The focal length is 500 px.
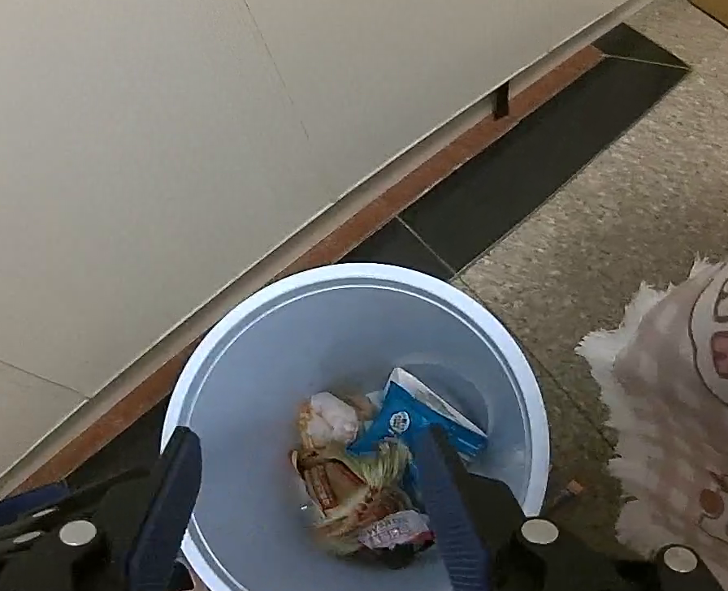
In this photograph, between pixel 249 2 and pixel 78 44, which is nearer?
pixel 78 44

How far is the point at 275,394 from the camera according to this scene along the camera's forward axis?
430 millimetres

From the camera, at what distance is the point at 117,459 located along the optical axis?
583mm

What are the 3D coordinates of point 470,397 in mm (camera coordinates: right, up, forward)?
(100, -93, 450)

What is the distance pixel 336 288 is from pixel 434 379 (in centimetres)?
18.4

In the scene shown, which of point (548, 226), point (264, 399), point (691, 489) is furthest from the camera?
point (548, 226)

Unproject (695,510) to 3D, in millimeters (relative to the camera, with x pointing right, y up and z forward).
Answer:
(186, -114, 214)

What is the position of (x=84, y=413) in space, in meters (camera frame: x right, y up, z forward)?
(-0.365, -0.155, 0.572)

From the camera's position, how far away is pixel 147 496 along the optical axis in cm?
8.7

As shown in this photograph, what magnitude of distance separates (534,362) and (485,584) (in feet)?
1.64

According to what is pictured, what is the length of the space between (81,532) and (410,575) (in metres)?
0.37

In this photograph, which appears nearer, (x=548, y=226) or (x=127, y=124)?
(x=127, y=124)

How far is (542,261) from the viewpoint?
583 mm

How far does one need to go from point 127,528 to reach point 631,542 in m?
0.33

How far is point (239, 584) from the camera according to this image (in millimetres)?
273

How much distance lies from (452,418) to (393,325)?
12.5 centimetres

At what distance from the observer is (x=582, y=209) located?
23.64 inches

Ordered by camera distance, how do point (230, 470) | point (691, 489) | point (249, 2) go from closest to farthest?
point (691, 489), point (249, 2), point (230, 470)

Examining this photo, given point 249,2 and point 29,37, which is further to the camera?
point 249,2

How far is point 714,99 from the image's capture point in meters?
0.63

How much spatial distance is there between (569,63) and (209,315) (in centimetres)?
65.9

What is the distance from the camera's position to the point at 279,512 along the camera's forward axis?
43.0 cm

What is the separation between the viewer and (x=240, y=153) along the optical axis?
0.43 meters
